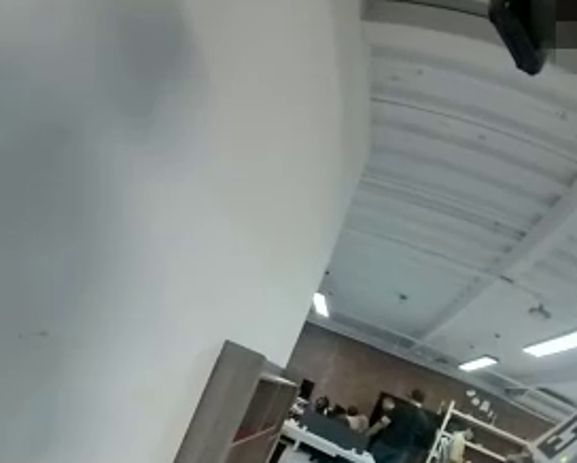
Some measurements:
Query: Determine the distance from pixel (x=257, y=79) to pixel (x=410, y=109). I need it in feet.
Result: roughly 4.8 ft
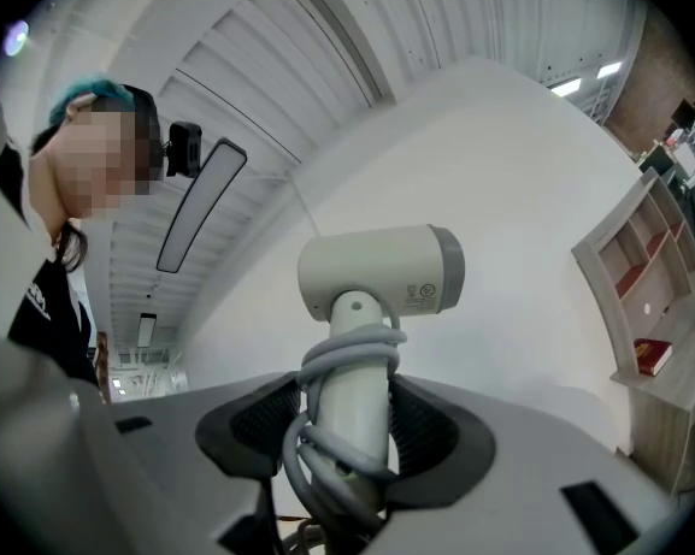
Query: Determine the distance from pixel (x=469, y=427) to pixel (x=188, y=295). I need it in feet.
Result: roughly 9.5 ft
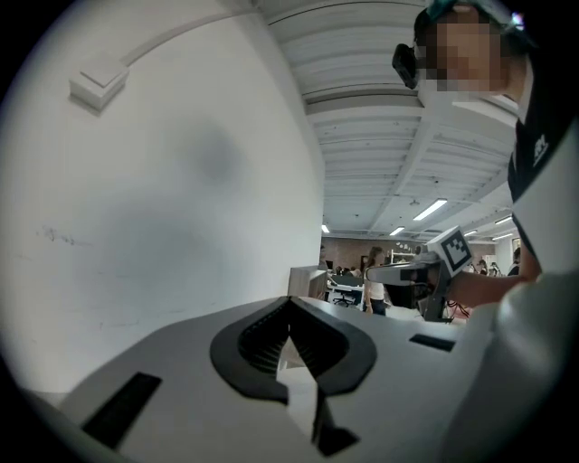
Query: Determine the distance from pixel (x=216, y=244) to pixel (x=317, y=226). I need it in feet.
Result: roughly 4.5 ft
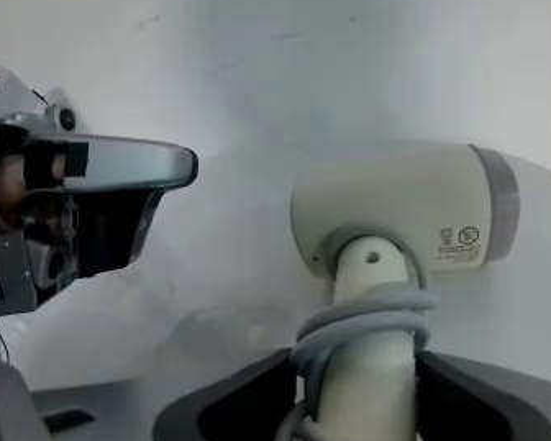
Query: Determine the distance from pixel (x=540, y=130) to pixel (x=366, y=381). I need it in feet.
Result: roughly 2.2 ft
